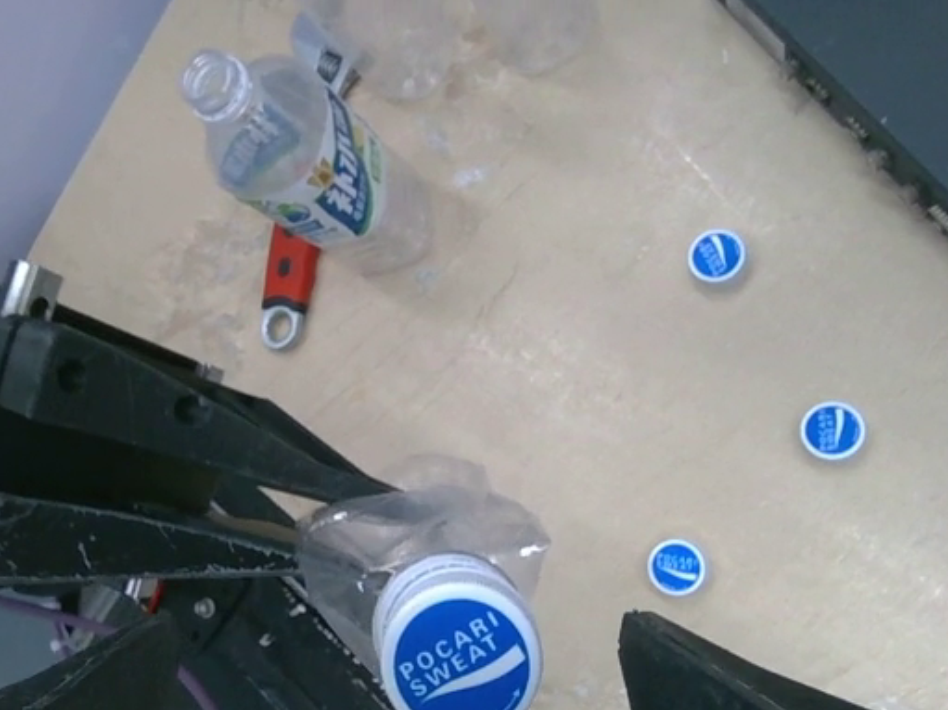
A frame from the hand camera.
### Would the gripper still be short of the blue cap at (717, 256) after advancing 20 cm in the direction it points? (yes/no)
yes

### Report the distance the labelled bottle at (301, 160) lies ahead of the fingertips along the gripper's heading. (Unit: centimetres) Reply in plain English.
About 30.1 cm along the axis.

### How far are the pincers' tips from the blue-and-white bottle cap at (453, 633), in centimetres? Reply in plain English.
Close to 1.1 cm.

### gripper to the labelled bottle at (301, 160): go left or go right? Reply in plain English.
Easy: left.

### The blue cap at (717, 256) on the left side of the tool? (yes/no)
no

